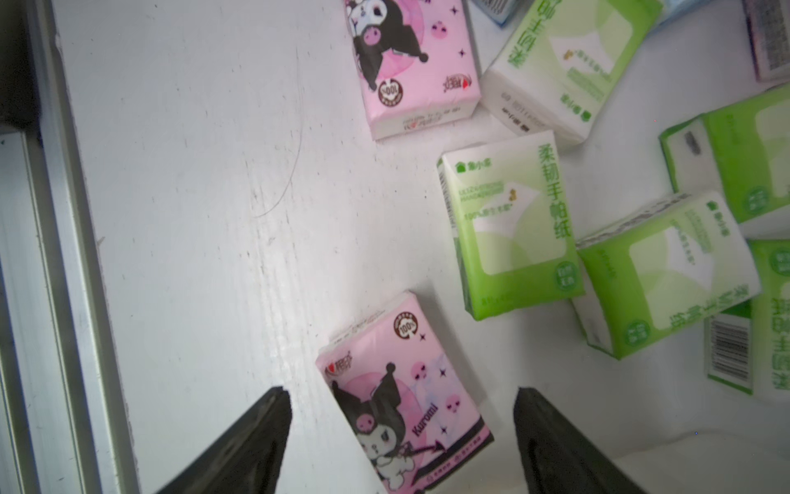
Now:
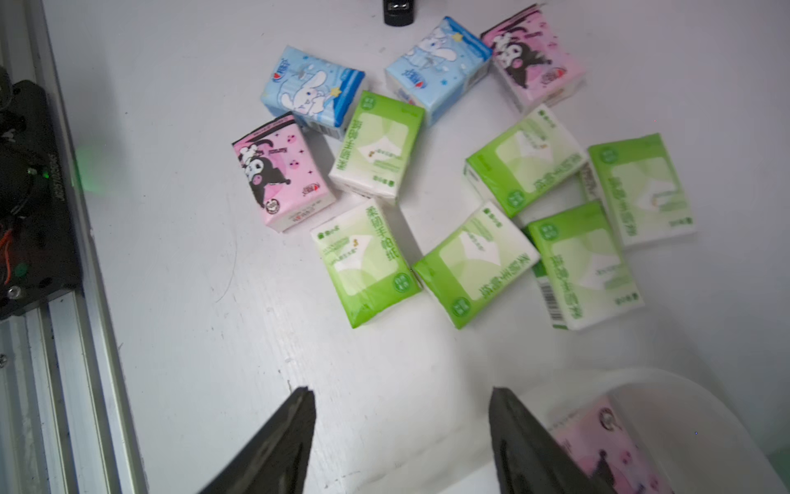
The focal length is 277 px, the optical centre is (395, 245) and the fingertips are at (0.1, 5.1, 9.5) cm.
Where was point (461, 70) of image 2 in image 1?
out of view
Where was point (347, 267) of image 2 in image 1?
[491, 229]
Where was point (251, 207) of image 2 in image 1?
[336, 83]
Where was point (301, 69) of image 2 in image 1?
out of view
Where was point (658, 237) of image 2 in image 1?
out of view
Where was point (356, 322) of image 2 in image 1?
[484, 312]
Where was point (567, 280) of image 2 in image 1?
[786, 337]
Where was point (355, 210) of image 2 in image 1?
[519, 142]
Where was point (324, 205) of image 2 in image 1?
[454, 117]
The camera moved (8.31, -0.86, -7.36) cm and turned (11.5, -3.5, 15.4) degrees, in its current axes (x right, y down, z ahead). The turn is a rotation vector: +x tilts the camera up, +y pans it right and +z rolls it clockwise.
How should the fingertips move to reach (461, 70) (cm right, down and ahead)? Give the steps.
Match in image 1: out of view, so can't triangulate
Depth by eye ≈ 22.2 cm
Right of the camera ≈ 5.3 cm
Down from the camera ≈ -13.1 cm
Offset = (right, down, depth) - fingertips = (5.3, -13.1, 22.2) - (0.1, 5.1, 9.5) = (5.2, -18.2, 12.7) cm
Is that point where the fingertips would close? no
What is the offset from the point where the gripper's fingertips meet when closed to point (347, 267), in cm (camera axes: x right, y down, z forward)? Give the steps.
Match in image 1: (491, 229)
Lens distortion: small
Corrected for the turn = (491, 229) rotated by (-11.5, 3.5, -15.4) degrees = (510, 257)
Disparity in x = 510 - 347 = 163 px
Pixels from centre = 510 - 395 = 115 px
Depth = (focal length · move right - pixels from centre · move ahead) / disparity = (277 · 8.31 - 115 · (-7.36)) / 163 = (2301.87 - (-846.4)) / 163 = 3148.27 / 163 = 19.3 cm
Right of the camera = (x - centre x) · depth / focal length = (347 - 395) · 19.3 / 277 = -3.3 cm
Down from the camera = (y - centre y) · depth / focal length = (267 - 245) · 19.3 / 277 = 1.5 cm
Offset = (right, down, depth) - fingertips = (-3.3, 1.5, 19.3) - (0.1, 5.1, 9.5) = (-3.4, -3.6, 9.8) cm
Is that point where the fingertips would close? no
